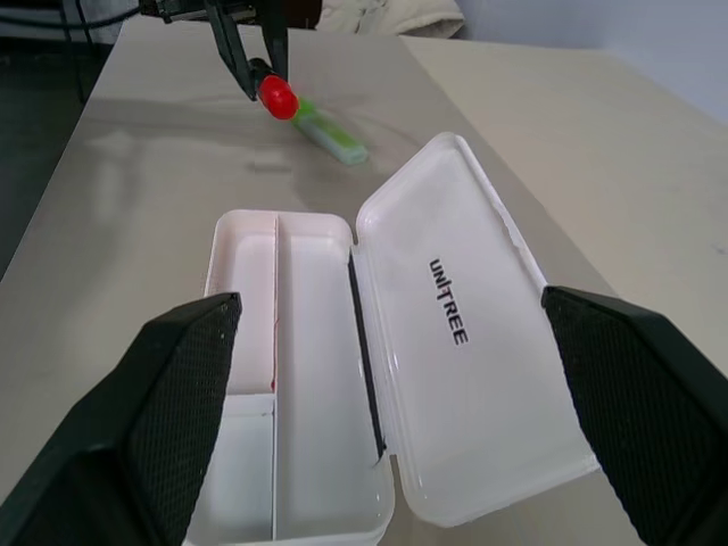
The spot at (474,389) has a depth from the camera of 17.6 cm.
From the viewpoint of this photo, the spot at (338,364) is 23.8 cm away.
From the lens, the spot at (287,390) is about 22.2 cm away.
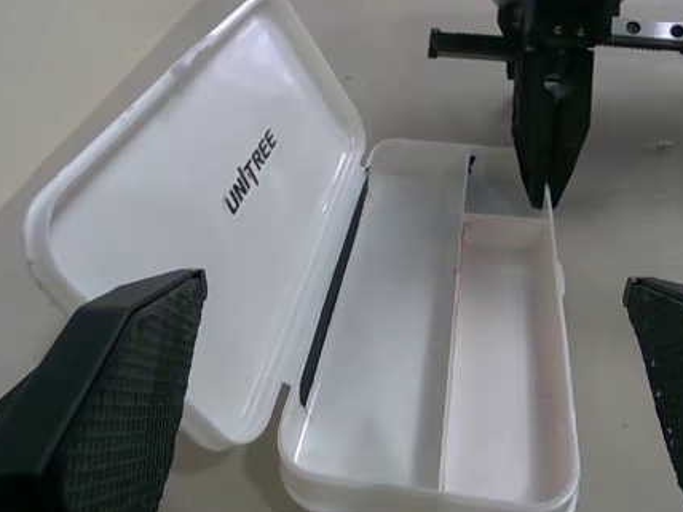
The spot at (366,397) has a depth from the camera of 22.0 cm.
From the viewpoint of this photo, the spot at (55,420) is 6.2 cm away.
From the lens, the spot at (575,5) is about 24.2 cm away.
